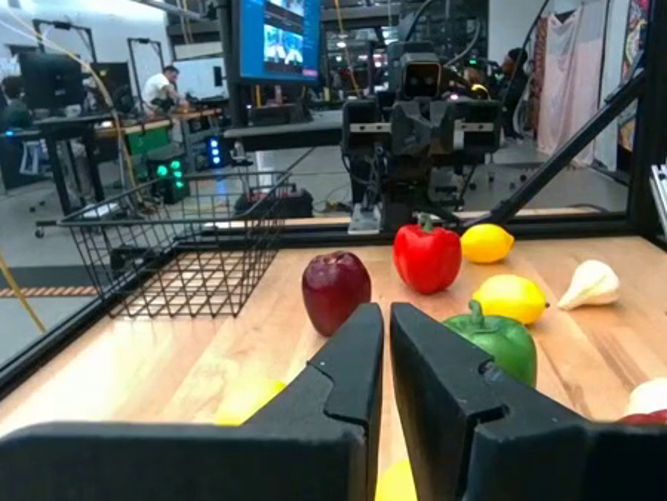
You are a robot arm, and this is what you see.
Measured sideways from the fingers, the position of the red pepper is 8.8 cm right.
Ignoring sideways offset, the red pepper is ahead of the fingertips along the gripper's pointing direction by 41.4 cm.
The lemon located at column 510, row 297 lies ahead of the gripper tips, along the gripper axis, by 33.2 cm.
